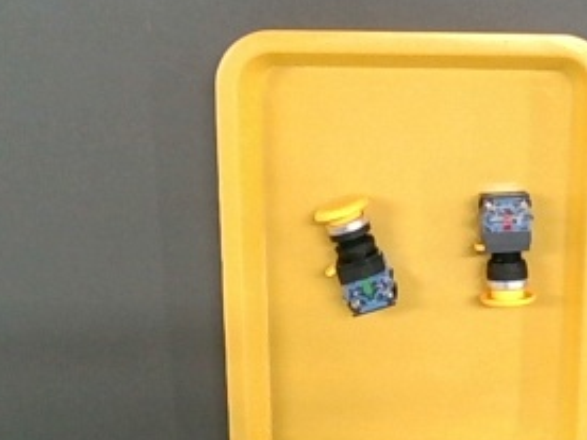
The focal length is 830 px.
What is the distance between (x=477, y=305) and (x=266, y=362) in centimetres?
15.9

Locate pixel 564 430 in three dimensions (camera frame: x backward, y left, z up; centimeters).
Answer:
(-58.5, -20.0, -15.7)

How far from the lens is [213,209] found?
607 mm

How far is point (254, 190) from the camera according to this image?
1.920 ft

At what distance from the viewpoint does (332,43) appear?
0.547 m

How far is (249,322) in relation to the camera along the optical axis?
595mm

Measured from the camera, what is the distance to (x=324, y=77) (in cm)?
57.6

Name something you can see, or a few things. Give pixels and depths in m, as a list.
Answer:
- yellow tray [405,120]: 0.572 m

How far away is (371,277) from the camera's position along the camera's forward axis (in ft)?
1.848

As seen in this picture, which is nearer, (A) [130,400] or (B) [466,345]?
(B) [466,345]

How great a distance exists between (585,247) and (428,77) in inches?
6.34

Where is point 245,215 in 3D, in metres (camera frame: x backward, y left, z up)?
(-0.581, 0.031, 0.003)

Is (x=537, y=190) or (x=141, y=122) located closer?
(x=537, y=190)

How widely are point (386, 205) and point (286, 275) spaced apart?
89mm

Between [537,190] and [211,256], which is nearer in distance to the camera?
[537,190]

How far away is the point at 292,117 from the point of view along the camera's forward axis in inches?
22.98

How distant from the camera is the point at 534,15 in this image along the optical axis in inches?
21.50

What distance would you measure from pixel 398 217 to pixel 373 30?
131mm
